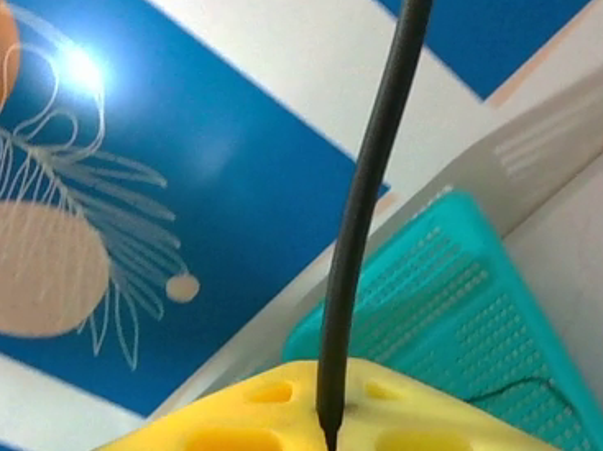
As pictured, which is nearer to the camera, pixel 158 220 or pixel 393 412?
pixel 393 412

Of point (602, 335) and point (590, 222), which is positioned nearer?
point (602, 335)

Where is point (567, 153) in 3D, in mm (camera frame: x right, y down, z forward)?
(274, -74, 651)

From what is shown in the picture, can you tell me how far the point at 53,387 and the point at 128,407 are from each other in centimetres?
8.9

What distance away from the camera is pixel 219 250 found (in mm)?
671

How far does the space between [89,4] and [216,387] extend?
1.497 ft

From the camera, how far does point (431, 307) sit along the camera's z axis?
67.5cm

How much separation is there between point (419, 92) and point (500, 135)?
101 mm

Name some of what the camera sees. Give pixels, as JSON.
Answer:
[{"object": "black cable", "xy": [400, 51]}]

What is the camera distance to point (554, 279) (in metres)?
0.600

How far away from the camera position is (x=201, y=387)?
30.53 inches

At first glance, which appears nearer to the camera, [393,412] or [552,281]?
[393,412]

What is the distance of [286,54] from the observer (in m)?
0.556

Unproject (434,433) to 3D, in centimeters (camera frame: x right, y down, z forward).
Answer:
(1.5, 2.3, 7.4)

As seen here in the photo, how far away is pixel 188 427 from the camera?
7.5 centimetres

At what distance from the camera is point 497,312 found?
628 millimetres

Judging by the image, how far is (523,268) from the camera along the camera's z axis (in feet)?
2.096

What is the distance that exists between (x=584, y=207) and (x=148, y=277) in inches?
17.39
